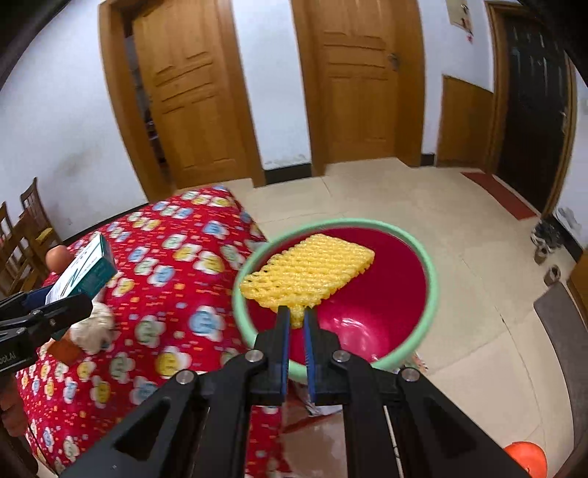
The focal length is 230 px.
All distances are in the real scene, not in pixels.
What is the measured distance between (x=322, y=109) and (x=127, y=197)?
5.630 ft

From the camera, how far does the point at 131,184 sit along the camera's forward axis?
1379 mm

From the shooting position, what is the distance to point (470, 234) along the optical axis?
3.311 ft

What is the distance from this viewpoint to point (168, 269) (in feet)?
0.880

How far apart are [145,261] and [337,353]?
12.82 inches

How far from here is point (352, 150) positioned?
1.737 meters

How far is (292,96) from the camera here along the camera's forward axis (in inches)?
47.20

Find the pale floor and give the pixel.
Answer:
(459, 206)

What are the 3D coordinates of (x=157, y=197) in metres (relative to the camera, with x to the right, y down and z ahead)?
(-1.122, -0.472, 1.551)

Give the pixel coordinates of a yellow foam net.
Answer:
(309, 272)

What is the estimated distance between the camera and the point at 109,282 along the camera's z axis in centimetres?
26.4

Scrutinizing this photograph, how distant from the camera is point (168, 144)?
1.545 m

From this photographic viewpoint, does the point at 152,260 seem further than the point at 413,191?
No

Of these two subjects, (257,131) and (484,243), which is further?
(257,131)

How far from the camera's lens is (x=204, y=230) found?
0.321m

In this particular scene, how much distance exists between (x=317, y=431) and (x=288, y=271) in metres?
0.609

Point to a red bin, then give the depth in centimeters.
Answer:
(426, 272), 23.2 centimeters

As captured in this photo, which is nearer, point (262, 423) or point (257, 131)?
point (262, 423)

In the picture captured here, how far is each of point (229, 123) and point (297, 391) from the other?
5.591 ft

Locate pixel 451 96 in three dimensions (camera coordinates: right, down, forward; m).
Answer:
(1.295, -1.315, 1.166)
